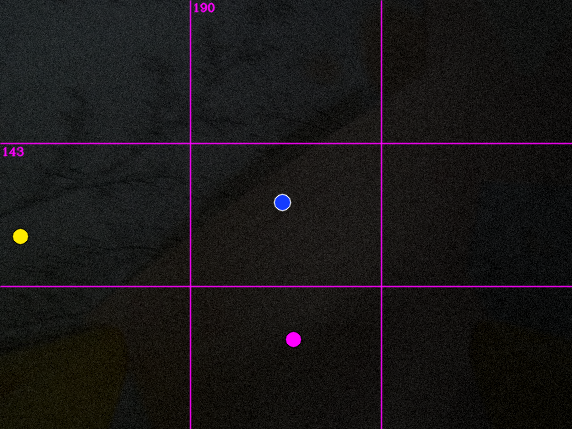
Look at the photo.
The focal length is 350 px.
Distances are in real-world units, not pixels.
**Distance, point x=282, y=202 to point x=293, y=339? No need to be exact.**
about 47 millimetres

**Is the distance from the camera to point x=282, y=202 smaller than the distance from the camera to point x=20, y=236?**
nope

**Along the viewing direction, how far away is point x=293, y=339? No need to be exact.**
about 119 millimetres

